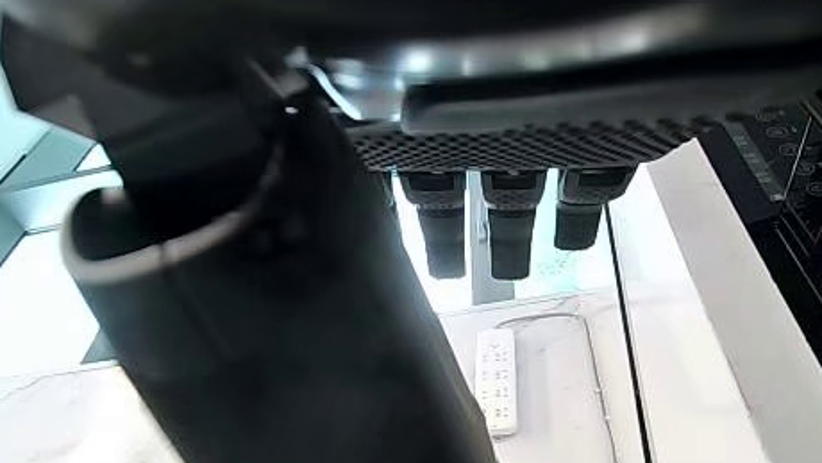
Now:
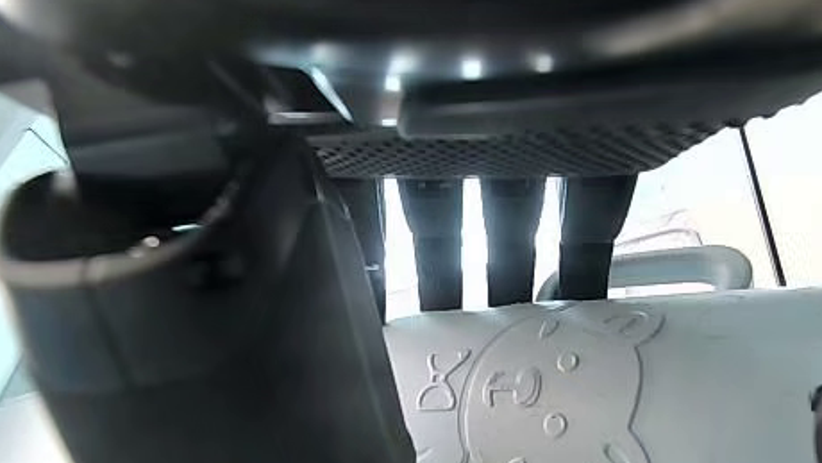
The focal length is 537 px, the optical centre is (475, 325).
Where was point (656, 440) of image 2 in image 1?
out of view
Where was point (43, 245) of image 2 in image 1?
on the gripper
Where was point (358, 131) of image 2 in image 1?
on the gripper
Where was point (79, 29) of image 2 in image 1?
on the gripper
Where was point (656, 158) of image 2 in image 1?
on the gripper
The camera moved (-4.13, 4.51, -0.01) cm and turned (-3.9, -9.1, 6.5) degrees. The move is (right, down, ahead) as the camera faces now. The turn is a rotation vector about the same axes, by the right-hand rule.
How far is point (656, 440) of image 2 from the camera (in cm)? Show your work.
In image 1: out of view, so can't triangulate
Estimated depth ~ 8.4 cm
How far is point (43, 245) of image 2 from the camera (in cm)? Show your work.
In image 1: it moves with the camera, so can't triangulate
Estimated depth ~ 4.4 cm
